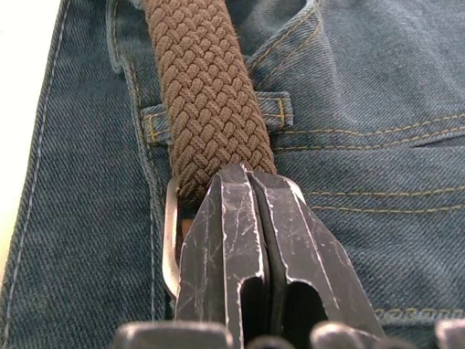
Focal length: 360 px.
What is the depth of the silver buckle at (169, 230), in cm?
9.4
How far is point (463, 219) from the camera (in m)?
0.109
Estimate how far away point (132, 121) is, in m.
0.133
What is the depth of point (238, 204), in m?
0.069
